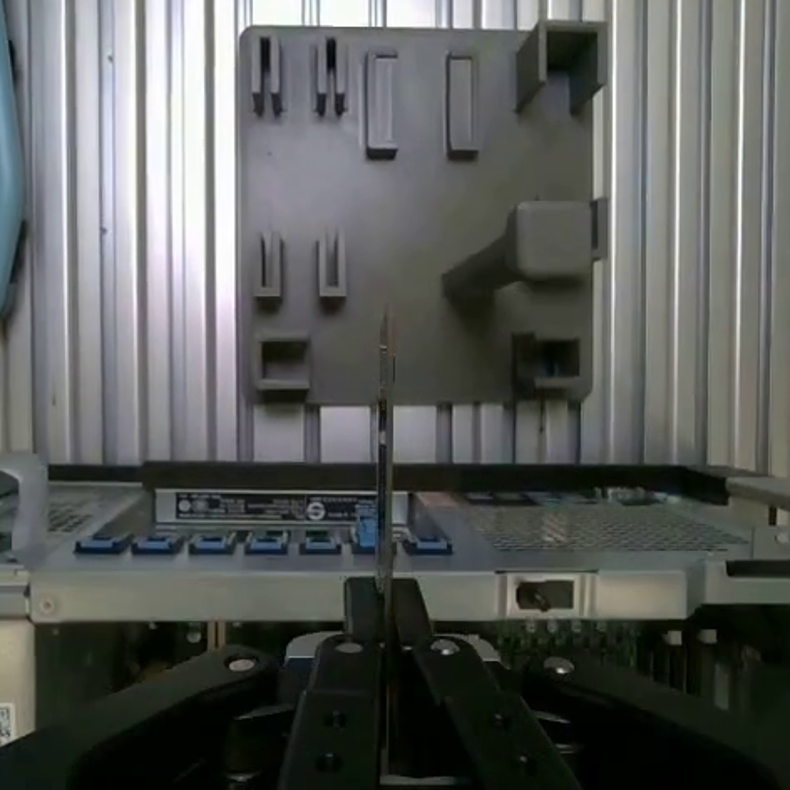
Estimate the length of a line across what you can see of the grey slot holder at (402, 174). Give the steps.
True span ≈ 21.7 cm
Opposite edges: (422, 30), (422, 404)
Span in pixels = 404 − 30 = 374 px
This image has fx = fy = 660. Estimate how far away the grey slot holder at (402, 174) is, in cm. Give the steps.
Depth = focal length × true span ÷ span in pixels = 660 × 21.7 ÷ 374 = 38.3 cm
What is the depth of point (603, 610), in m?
0.226
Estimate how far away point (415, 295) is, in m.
0.383
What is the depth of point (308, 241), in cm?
38.0
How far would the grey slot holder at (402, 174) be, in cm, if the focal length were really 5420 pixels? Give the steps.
Depth = focal length × true span ÷ span in pixels = 5420 × 21.7 ÷ 374 = 314.5 cm
